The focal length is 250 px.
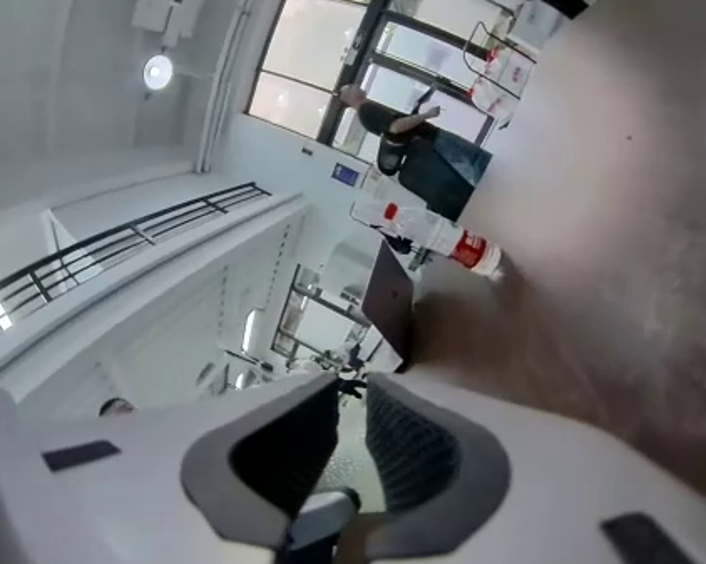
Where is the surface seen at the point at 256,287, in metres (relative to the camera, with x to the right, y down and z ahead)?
(-1.745, 0.115, 4.450)

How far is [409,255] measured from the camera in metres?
3.945

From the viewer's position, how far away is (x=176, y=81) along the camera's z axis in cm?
303.8

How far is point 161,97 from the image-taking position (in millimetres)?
3033

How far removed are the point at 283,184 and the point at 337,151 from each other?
46.36 inches

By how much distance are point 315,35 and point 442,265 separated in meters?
4.813

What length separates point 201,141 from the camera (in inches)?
152.63

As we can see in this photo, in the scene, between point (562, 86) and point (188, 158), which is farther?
point (188, 158)

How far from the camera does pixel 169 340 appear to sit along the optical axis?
260.9 centimetres

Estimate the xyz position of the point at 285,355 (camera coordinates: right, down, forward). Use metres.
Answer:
(-1.602, 1.771, 5.896)

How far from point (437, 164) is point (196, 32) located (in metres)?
4.724

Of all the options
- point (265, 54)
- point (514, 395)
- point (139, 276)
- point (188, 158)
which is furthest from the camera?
point (188, 158)

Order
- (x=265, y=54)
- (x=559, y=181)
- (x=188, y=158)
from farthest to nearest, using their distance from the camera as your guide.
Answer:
1. (x=188, y=158)
2. (x=265, y=54)
3. (x=559, y=181)

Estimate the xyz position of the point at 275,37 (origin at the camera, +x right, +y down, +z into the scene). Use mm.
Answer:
(-1447, -4346, 3208)

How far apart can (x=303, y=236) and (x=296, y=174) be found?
1.160 metres

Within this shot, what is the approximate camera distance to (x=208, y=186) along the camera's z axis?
3933mm

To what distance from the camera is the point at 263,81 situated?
367.3cm

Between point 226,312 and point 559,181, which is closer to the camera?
point 559,181

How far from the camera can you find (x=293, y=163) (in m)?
4.074

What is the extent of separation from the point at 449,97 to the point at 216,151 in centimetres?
443.6

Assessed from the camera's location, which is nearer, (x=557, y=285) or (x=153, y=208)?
(x=557, y=285)

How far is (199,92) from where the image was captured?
344.4 cm

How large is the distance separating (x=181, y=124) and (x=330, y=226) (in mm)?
3645
